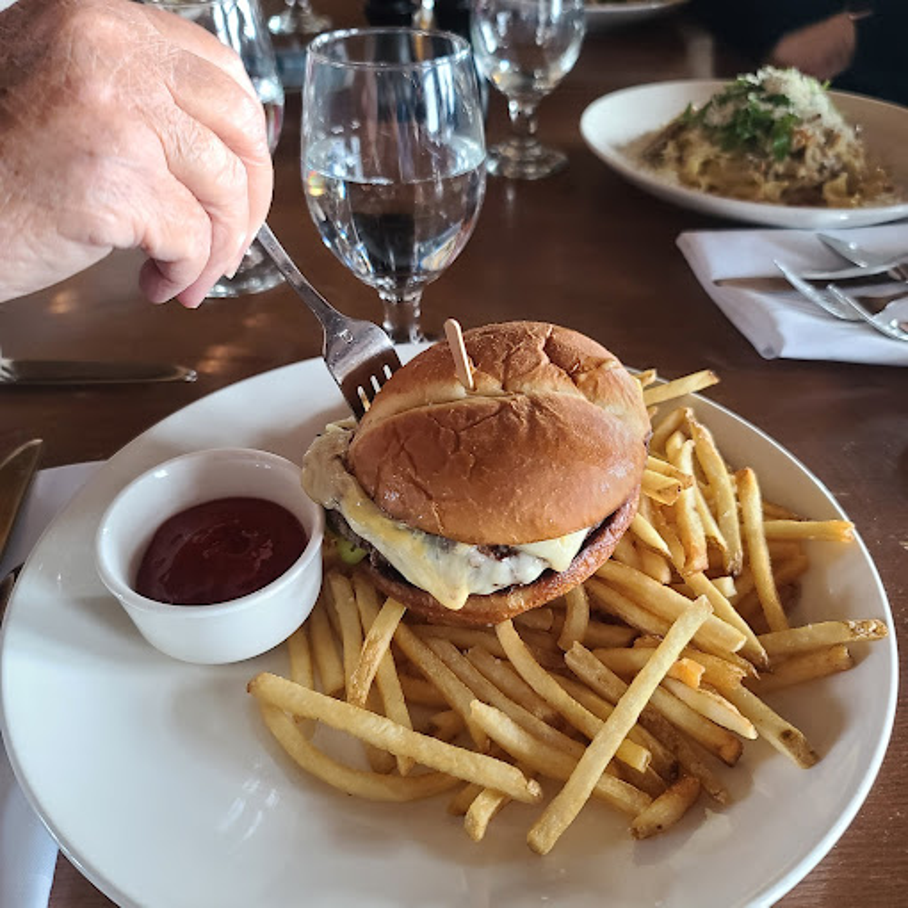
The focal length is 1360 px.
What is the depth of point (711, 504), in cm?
54.9
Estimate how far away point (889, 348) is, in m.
0.643
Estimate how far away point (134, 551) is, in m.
0.517
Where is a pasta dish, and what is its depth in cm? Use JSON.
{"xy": [770, 146], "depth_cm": 78.7}
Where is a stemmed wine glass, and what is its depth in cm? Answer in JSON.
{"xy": [394, 157], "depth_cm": 59.5}
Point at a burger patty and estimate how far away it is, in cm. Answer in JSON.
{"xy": [385, 565], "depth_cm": 50.9}
